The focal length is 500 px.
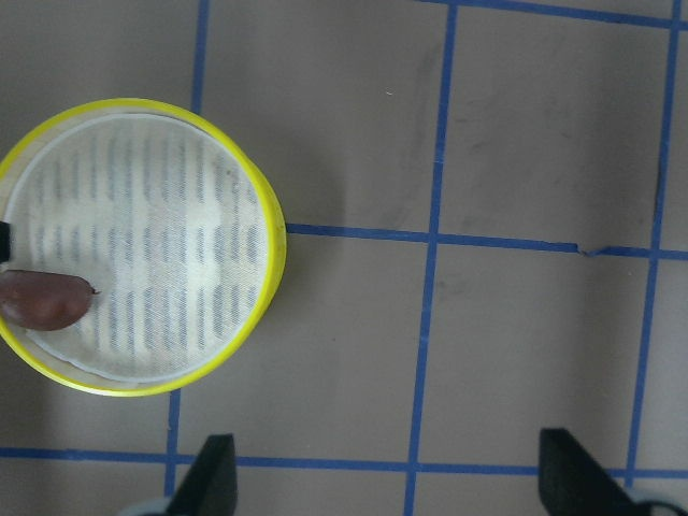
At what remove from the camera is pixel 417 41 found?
48.5 cm

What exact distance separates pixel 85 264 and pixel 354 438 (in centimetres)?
29.8

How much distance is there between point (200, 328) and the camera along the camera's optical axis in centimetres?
40.3

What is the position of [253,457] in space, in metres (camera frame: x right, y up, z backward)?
(-0.093, -0.199, -0.499)

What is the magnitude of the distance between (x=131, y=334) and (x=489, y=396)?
0.346 m

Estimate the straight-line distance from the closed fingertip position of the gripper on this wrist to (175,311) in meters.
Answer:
0.284

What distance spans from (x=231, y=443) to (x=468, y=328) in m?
0.397

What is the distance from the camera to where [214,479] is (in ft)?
0.397

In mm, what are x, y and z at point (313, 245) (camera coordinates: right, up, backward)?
(-32, 12, -490)

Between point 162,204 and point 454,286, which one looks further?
point 454,286

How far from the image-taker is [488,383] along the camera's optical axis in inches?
20.06

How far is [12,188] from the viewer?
0.379m

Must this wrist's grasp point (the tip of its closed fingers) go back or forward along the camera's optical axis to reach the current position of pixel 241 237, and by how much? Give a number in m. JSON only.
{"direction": "forward", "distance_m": 0.240}

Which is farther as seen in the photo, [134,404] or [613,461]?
[613,461]

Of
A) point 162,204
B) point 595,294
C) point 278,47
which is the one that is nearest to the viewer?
point 162,204

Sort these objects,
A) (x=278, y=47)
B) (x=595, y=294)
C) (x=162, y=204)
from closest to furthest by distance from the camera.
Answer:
(x=162, y=204) < (x=278, y=47) < (x=595, y=294)

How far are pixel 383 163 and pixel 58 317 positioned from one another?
307 millimetres

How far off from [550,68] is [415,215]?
0.652 feet

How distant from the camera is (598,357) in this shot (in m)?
0.516

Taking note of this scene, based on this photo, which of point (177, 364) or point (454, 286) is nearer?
point (177, 364)

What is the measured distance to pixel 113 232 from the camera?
39.6 centimetres

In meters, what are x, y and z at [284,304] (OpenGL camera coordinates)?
(-0.061, -0.046, -0.491)

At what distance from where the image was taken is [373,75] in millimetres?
484

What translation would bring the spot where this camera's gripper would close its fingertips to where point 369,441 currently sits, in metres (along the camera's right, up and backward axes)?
(0.011, -0.128, -0.345)

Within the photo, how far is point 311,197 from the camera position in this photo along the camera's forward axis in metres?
0.487

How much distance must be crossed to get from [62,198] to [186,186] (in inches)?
3.77

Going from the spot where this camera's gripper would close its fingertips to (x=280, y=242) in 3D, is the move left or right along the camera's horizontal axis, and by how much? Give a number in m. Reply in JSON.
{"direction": "left", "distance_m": 0.065}
